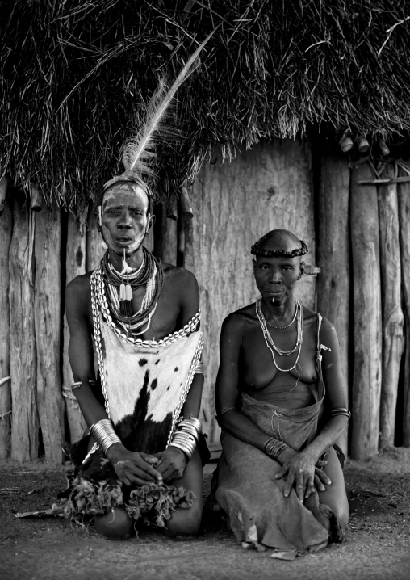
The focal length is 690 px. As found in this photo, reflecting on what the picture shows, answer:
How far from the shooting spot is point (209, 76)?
419 cm

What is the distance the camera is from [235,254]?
16.4ft

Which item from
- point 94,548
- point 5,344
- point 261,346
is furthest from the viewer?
point 5,344

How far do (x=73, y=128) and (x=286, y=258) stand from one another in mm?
1569

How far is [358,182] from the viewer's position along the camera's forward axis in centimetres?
499

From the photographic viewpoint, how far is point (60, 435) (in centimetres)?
472

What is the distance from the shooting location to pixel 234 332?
390 centimetres

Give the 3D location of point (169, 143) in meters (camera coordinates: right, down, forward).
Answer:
(-0.22, -0.91, 4.29)

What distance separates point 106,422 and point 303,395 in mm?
1097

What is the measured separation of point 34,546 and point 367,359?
8.79ft

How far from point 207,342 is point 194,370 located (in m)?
1.10

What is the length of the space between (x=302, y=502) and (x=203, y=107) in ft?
7.85

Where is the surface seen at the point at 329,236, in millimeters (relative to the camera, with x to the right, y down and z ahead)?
(914, -393, 5043)

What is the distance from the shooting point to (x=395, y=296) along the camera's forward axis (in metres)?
5.02

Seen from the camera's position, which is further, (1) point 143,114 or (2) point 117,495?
(1) point 143,114

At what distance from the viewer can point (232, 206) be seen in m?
5.00

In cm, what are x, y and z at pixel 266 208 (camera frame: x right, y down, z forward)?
(45, -60, 503)

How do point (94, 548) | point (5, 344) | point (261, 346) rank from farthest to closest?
point (5, 344), point (261, 346), point (94, 548)

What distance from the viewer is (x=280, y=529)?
3.32m

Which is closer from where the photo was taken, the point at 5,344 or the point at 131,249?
the point at 131,249

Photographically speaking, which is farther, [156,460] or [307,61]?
[307,61]

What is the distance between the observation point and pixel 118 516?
11.1 feet

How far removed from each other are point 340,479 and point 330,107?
89.2 inches
